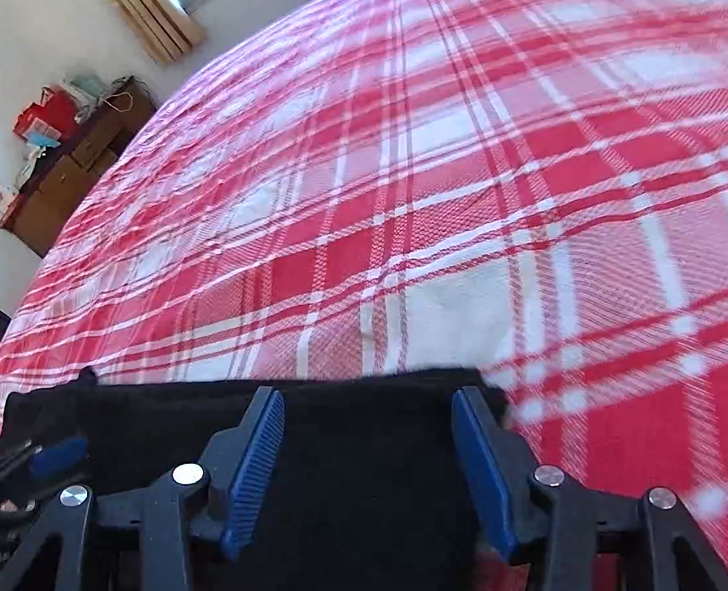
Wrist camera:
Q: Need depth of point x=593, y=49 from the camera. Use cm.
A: 23.3 centimetres
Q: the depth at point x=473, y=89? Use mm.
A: 273 millimetres
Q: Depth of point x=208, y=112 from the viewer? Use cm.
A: 68.0 centimetres
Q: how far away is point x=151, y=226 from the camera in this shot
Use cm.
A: 45.4 centimetres
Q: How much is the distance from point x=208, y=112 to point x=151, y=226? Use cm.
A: 34.9 centimetres
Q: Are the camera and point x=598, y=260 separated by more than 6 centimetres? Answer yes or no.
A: yes
